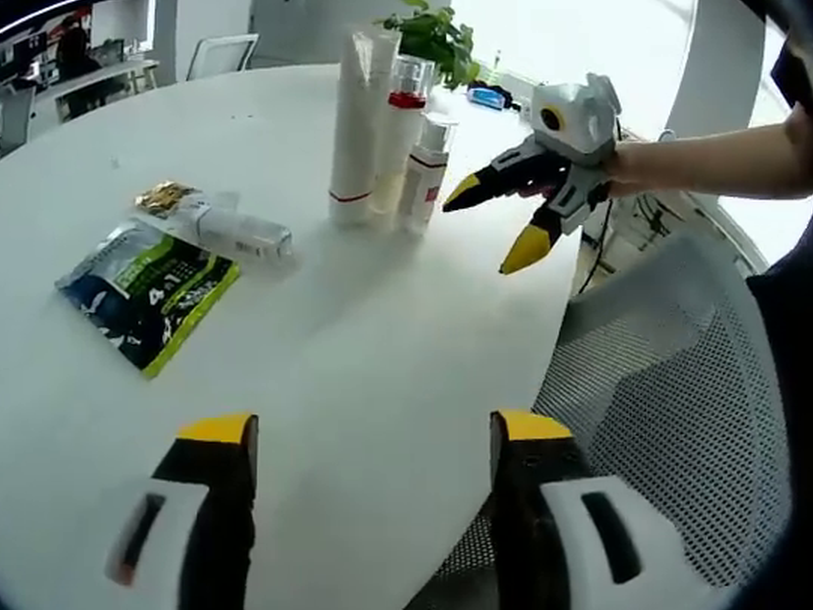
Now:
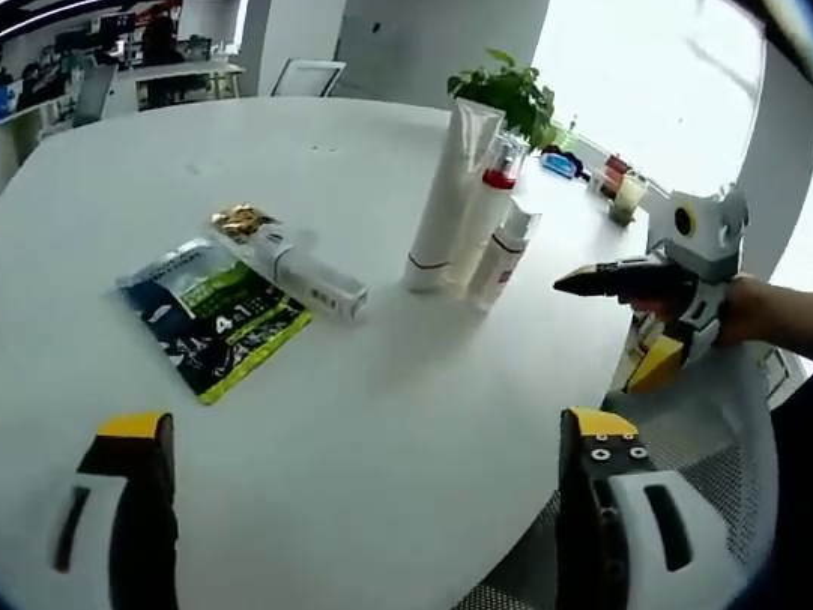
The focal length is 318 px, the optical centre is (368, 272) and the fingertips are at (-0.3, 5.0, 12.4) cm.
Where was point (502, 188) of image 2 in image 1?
[412, 108]
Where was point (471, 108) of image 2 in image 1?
[362, 33]
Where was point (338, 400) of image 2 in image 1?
[278, 347]
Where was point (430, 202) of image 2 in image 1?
[338, 134]
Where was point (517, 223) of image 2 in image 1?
[433, 137]
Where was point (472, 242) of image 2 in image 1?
[391, 167]
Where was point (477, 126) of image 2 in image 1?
[370, 49]
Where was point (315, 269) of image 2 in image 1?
[234, 222]
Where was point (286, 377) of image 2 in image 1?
[222, 336]
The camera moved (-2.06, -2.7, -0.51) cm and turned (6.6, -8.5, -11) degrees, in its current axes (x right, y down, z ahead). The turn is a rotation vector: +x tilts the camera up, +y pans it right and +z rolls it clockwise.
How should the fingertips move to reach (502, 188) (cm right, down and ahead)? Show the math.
In image 1: (412, 108)
Lens distortion: too large to triangulate
Estimated depth ≈ 27.1 cm
Right of the camera ≈ 12.5 cm
Down from the camera ≈ -7.8 cm
Offset = (right, down, depth) − fingertips = (12.5, -7.8, 27.1) − (-0.3, 5.0, 12.4) = (12.8, -12.8, 14.7) cm
Between the fingers? no
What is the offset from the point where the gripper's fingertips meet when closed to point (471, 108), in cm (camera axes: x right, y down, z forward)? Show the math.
In image 1: (362, 33)
Lens distortion: too large to triangulate
Estimated depth ≈ 21.0 cm
Right of the camera ≈ 7.8 cm
Down from the camera ≈ -12.4 cm
Offset = (right, down, depth) − fingertips = (7.8, -12.4, 21.0) − (-0.3, 5.0, 12.4) = (8.1, -17.4, 8.6) cm
Between the fingers? no
